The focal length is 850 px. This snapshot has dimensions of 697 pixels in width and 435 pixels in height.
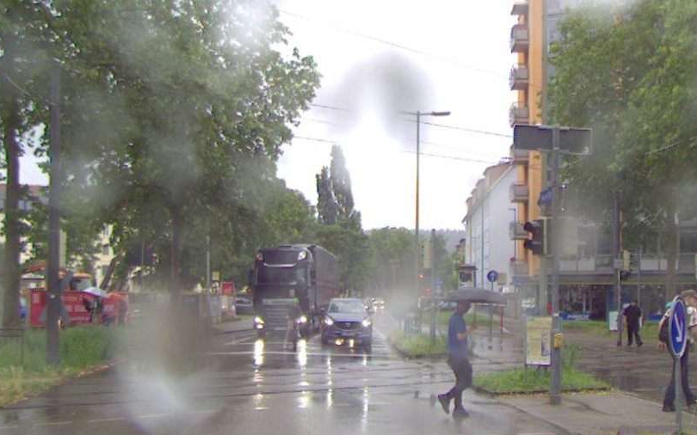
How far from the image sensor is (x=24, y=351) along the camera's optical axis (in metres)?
19.7

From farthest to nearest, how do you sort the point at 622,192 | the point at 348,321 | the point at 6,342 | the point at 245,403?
the point at 622,192, the point at 348,321, the point at 6,342, the point at 245,403

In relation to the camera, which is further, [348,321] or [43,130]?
[348,321]

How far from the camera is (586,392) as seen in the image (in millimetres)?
14092

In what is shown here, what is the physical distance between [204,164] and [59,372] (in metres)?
15.3

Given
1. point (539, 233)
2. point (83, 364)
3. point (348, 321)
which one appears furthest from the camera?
point (348, 321)

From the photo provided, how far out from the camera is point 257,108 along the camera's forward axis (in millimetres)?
37384

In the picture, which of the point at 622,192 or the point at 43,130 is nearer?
the point at 43,130

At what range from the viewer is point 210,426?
9.58m

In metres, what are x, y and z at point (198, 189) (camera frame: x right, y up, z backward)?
(-6.71, 1.16, -38.10)

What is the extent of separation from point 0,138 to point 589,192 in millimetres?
30016

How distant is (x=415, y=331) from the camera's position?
28.0m

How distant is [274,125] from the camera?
34337 millimetres

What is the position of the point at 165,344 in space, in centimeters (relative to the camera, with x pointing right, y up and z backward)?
(-679, -456, -3135)

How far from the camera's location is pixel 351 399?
97.8 ft

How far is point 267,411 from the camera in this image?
11.4 meters

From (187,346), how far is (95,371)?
15.8 metres

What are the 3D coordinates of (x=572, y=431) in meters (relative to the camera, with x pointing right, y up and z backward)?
(2.63, -2.41, -9.74)

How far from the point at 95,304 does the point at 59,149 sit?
12.1 meters

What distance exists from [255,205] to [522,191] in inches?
1299

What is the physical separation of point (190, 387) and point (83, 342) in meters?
6.25

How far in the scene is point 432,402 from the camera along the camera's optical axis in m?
11.4

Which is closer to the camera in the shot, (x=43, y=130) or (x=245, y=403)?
(x=245, y=403)
